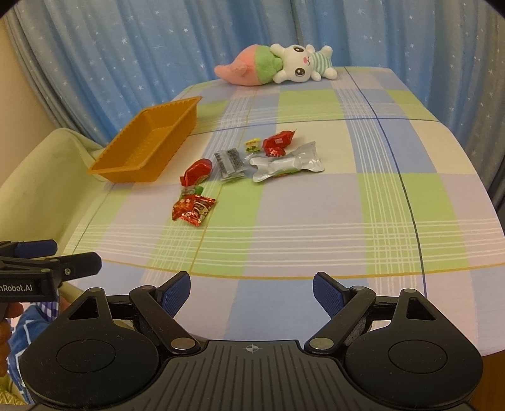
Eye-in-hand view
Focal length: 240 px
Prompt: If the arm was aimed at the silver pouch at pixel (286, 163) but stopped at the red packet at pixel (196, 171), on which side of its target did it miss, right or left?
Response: Left

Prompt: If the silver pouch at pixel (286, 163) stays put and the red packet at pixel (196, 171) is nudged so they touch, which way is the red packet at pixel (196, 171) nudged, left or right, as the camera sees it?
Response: Right

